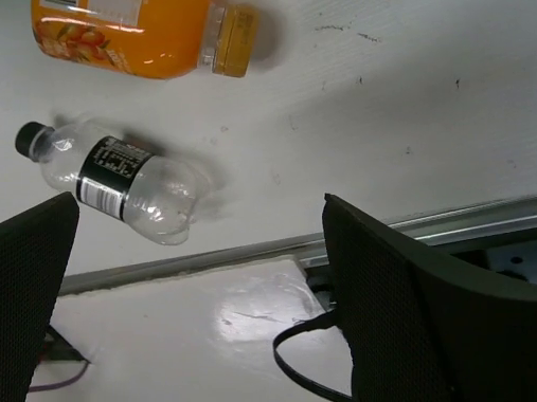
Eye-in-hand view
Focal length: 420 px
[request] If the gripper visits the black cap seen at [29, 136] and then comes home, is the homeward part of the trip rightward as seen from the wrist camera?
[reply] yes
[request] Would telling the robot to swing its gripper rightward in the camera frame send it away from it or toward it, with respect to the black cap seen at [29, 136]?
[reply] away from it
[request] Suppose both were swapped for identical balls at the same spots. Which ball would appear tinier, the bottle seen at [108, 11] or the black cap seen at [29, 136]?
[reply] the black cap
